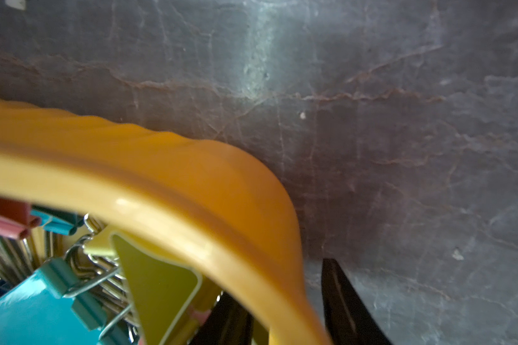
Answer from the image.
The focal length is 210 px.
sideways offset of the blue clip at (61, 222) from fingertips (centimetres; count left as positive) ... 10.6
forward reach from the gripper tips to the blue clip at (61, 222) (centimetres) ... 1.2
